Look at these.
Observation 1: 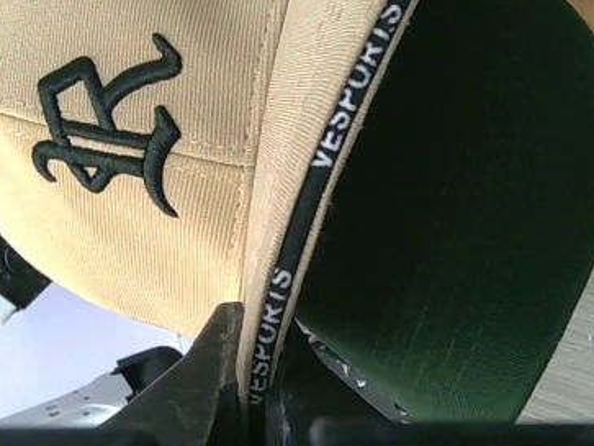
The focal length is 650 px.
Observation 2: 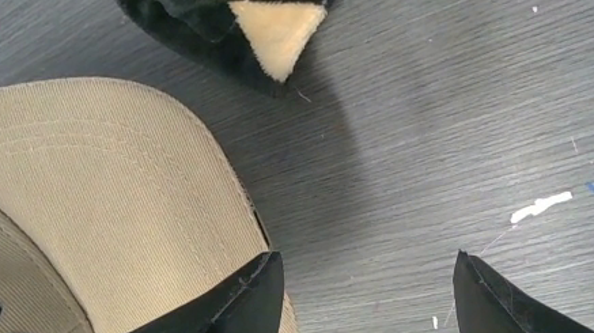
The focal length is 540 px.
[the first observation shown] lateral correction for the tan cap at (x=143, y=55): left
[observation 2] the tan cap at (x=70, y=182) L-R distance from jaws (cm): left 10.9
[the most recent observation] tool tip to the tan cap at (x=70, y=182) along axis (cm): 4.8
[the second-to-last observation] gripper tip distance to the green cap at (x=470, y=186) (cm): 5.9
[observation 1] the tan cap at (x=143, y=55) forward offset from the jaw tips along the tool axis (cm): 4.5
